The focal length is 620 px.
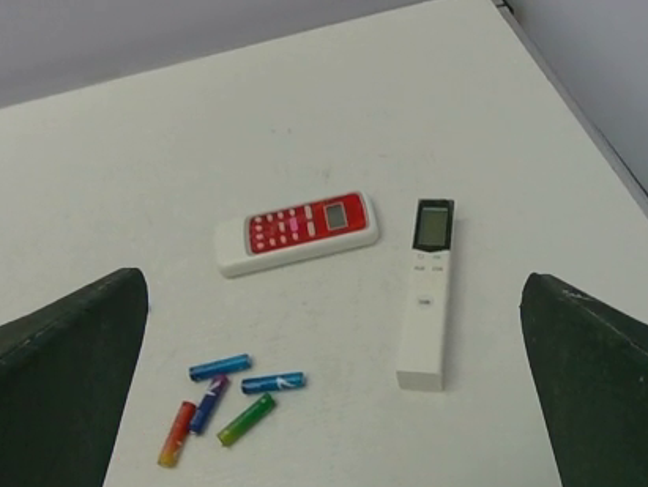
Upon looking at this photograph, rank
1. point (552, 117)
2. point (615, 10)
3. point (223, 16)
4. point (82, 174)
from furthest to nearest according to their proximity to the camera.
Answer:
point (223, 16) > point (82, 174) > point (552, 117) > point (615, 10)

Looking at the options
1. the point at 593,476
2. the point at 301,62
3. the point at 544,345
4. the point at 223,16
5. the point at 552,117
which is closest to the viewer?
the point at 593,476

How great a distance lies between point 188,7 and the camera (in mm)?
705

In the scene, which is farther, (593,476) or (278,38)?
(278,38)

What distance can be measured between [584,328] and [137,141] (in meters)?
0.595

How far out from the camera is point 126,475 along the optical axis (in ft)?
1.377

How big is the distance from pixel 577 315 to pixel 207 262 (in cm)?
43.3

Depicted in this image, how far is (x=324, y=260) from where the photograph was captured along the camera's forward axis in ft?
1.635

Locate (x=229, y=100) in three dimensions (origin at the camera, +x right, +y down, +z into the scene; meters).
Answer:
(-0.100, -0.153, 0.657)

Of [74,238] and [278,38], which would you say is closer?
[74,238]

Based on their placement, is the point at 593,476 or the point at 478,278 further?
the point at 478,278

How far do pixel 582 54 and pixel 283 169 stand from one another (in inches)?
12.09

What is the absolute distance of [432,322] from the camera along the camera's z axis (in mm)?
418

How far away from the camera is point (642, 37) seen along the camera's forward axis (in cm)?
46.6

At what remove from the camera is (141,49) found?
738mm

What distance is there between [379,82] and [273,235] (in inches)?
8.87

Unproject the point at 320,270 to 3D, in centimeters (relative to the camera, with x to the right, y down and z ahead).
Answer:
(-0.2, 2.1, 49.4)

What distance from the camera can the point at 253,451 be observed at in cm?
41.2

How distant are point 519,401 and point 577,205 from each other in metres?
0.174

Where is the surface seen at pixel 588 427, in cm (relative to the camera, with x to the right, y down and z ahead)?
(4.6, 3.2, 10.9)

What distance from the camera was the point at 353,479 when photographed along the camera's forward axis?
0.388 m

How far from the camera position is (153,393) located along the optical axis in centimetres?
45.4

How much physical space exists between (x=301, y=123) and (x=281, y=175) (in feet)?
0.234
